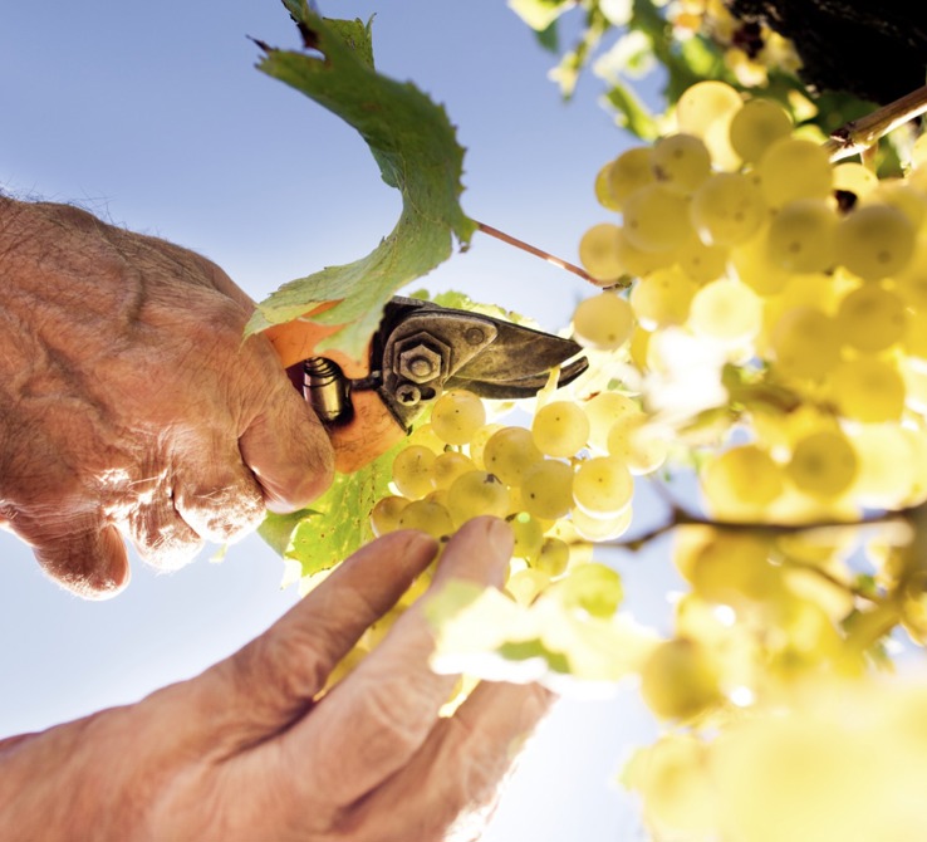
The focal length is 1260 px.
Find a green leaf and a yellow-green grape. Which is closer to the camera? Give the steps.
Green leaf: pixel (401, 166), depth ≈ 36.1 cm
Yellow-green grape: pixel (680, 680), depth ≈ 23.0 cm
Compare the depths: 23.0 < 36.1
Closer: yellow-green grape
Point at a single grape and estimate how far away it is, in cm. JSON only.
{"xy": [603, 322], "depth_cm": 29.6}
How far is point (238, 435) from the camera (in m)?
0.495
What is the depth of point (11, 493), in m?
0.481
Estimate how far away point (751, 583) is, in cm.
22.8
